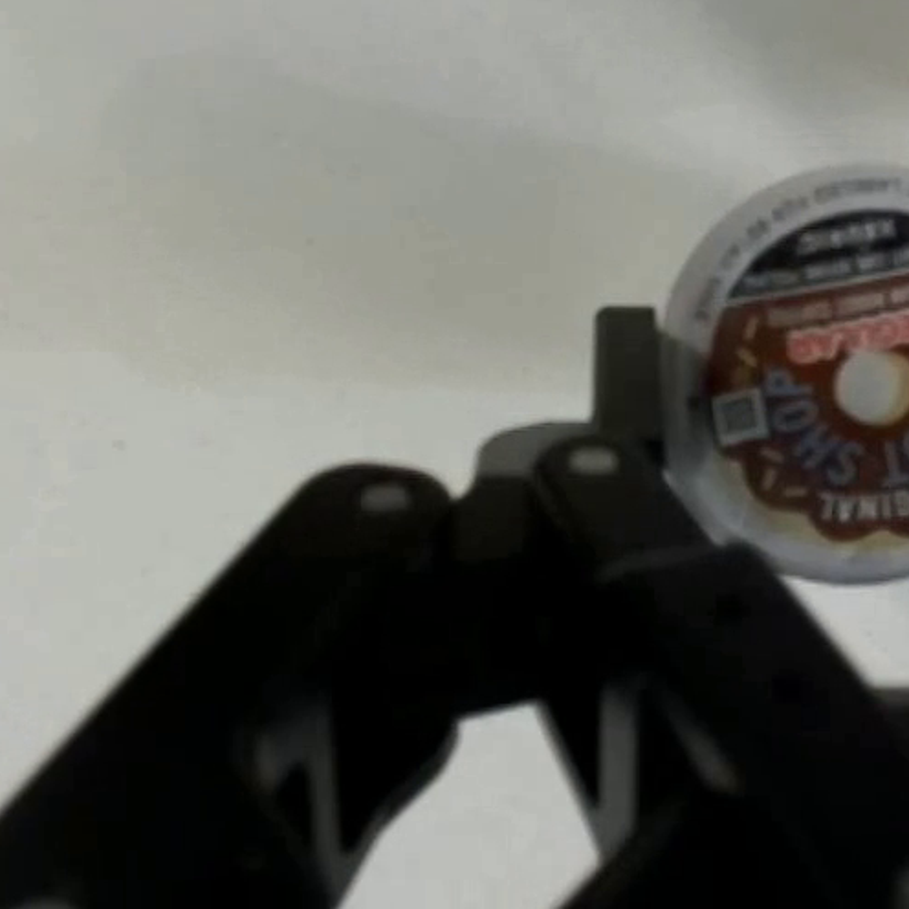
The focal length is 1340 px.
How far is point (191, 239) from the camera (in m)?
0.201
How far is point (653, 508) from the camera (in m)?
0.117
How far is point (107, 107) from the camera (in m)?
0.197
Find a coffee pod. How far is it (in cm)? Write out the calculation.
Pixel: (860, 319)
Edges: (865, 167), (865, 581)
Apparent span = 581 - 167 = 414 px
Physical span ≈ 4.9 cm
Distance from the camera = focal length * physical span / apparent span = 1340 * 4.9 / 414 = 15.9 cm
